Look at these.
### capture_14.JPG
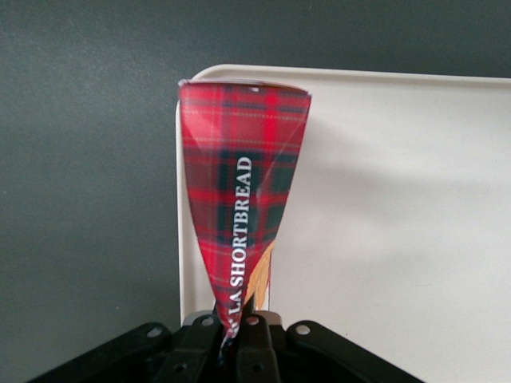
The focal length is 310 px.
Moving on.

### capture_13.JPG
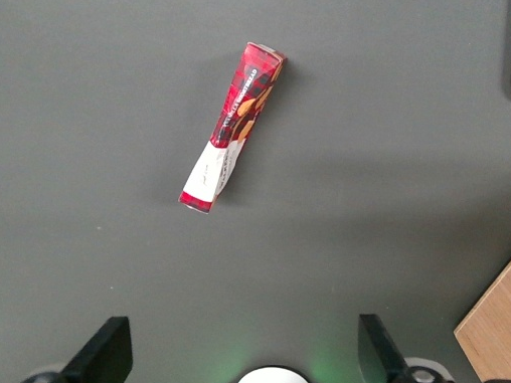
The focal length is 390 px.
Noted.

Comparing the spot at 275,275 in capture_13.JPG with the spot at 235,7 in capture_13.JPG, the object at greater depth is the spot at 275,275 in capture_13.JPG.
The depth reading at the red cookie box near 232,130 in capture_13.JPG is 44.8 cm.
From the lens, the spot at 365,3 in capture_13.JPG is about 48.4 cm away.
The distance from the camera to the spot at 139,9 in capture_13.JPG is 51.5 cm.
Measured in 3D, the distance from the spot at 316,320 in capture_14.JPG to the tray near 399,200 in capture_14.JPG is 11.3 cm.
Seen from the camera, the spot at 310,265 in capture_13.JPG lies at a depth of 62.0 cm.
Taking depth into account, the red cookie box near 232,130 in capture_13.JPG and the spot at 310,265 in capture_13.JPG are 27.9 cm apart.
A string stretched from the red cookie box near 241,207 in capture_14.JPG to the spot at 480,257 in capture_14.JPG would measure 23.1 cm.
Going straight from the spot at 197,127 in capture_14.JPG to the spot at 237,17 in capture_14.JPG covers 14.0 cm.
